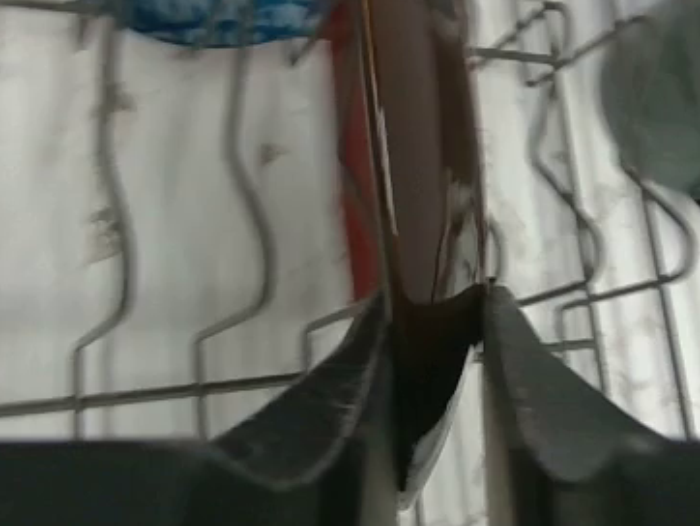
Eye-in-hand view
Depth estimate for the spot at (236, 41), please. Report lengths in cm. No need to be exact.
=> approx. 23 cm
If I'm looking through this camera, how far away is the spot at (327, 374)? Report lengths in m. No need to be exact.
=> approx. 0.10 m
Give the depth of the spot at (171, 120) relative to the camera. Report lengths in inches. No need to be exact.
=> approx. 10 in
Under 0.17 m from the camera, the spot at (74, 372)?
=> no
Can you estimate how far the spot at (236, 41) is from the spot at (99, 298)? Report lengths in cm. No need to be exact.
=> approx. 9 cm
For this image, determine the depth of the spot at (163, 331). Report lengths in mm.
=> approx. 234 mm
